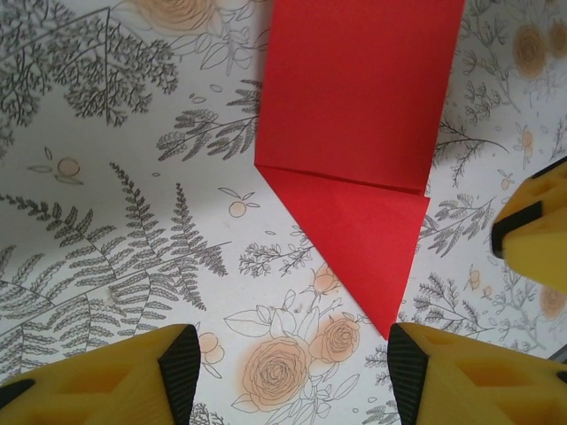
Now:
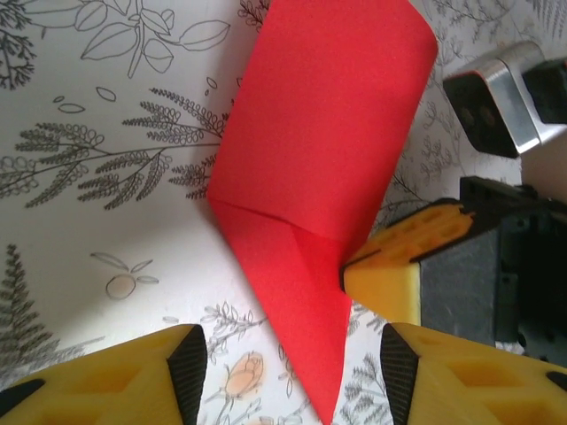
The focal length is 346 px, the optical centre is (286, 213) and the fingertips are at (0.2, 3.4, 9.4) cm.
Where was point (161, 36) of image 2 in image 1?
[243, 45]
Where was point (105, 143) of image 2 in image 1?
[219, 119]
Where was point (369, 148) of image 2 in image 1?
[407, 98]
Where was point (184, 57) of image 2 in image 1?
[258, 56]
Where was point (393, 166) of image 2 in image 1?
[439, 111]
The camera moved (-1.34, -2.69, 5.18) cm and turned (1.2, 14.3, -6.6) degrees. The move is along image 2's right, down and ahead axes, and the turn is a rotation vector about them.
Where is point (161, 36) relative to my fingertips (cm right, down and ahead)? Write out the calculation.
Match in image 1: (243, 45)
Lens distortion: small
Without the rotation = (243, 45) rotated by (-1.2, -14.3, 6.6) degrees = (173, 35)
Parallax in x = 173 - 161 = 12 px
Pixels from centre = 173 - 286 = -113 px
Depth = (focal length * move right - pixels from centre * move ahead) / parallax = (346 * (-1.34) - (-113) * 5.18) / 12 = (-463.64 - (-585.34)) / 12 = 121.7 / 12 = 10.1 cm
Right of the camera = (x - centre x) * depth / focal length = (161 - 286) * 10.1 / 346 = -3.6 cm
Down from the camera = (y - centre y) * depth / focal length = (36 - 213) * 10.1 / 346 = -5.2 cm
From the fingertips = (right, down, depth) - fingertips = (-3.6, -5.2, 10.1) - (0.2, 3.4, 9.4) = (-3.8, -8.6, 0.7) cm
Between the fingers? no
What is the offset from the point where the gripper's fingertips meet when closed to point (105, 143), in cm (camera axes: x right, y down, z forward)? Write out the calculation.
Match in image 1: (219, 119)
Lens distortion: small
Without the rotation = (219, 119) rotated by (-1.2, -14.3, 6.6) degrees = (136, 107)
Parallax in y = 107 - 143 = -36 px
Pixels from centre = 107 - 213 = -106 px
Depth = (focal length * move down - pixels from centre * move ahead) / parallax = (346 * (-2.69) - (-106) * 5.18) / (-36) = (-930.74 - (-549.08)) / (-36) = -381.66 / (-36) = 10.6 cm
Right of the camera = (x - centre x) * depth / focal length = (105 - 286) * 10.6 / 346 = -5.5 cm
Down from the camera = (y - centre y) * depth / focal length = (143 - 213) * 10.6 / 346 = -2.1 cm
From the fingertips = (right, down, depth) - fingertips = (-5.5, -2.1, 10.6) - (0.2, 3.4, 9.4) = (-5.7, -5.5, 1.2) cm
Between the fingers? no
